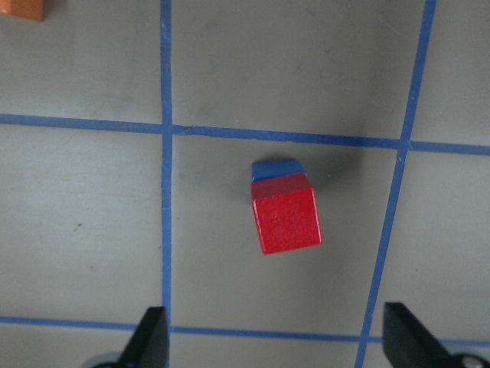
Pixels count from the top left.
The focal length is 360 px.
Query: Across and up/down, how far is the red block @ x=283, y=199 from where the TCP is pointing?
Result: Right: 2 cm, up: 3 cm
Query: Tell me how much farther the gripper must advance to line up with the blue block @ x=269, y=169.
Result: 18 cm
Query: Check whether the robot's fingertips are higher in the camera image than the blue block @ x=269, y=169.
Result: No
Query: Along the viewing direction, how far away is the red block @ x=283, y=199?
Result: 28 cm
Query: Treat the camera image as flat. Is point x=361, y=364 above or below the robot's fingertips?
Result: Below
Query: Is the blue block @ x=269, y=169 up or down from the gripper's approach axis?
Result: Up
